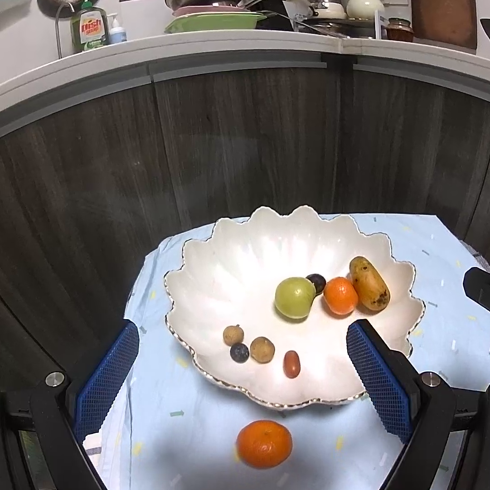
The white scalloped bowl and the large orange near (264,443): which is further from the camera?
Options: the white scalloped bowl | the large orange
the white scalloped bowl

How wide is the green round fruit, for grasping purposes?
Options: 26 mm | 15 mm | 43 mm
43 mm

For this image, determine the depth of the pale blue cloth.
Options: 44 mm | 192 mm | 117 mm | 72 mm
192 mm

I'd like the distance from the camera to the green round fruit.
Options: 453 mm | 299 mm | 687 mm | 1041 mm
299 mm

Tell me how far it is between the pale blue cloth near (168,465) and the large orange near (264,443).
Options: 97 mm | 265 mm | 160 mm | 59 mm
97 mm

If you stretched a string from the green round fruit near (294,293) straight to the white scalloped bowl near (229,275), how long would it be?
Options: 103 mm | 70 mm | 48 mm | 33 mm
103 mm

